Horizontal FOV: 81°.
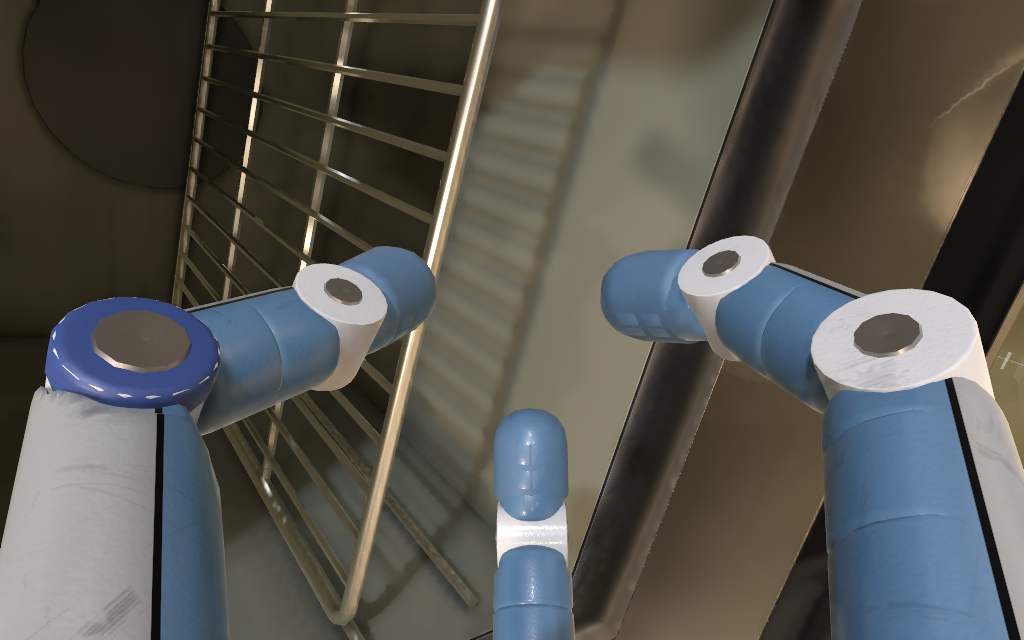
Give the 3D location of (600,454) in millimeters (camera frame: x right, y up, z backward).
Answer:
(52, -79, -349)

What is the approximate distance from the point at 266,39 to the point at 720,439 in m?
0.39

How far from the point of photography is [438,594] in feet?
1.13

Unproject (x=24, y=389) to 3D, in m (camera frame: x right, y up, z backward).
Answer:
(-0.349, -0.050, -0.427)

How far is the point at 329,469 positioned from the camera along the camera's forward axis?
0.43m

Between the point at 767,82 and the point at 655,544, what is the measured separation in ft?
0.93

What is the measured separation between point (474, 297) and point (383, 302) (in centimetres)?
33.6

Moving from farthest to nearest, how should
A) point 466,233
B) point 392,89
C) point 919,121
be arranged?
point 392,89
point 466,233
point 919,121

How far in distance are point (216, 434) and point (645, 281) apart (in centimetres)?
41.5

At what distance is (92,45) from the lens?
0.45 metres

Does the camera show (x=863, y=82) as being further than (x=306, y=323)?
Yes

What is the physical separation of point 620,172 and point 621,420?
0.14 m

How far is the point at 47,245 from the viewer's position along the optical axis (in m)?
0.48

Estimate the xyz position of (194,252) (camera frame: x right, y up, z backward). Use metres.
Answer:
(-0.295, 0.063, -0.553)

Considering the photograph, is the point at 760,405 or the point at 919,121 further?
the point at 760,405

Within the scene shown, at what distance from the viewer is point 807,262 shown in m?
0.32

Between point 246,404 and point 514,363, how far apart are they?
0.33 metres

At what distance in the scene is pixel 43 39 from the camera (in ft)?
1.42

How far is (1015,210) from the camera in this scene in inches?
10.09

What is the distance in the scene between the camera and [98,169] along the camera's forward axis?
48.2 centimetres

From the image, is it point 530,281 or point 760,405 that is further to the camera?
point 530,281

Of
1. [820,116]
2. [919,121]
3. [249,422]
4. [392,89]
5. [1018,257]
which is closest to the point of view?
[1018,257]

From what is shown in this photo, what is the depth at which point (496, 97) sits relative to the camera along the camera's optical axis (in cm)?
42.8
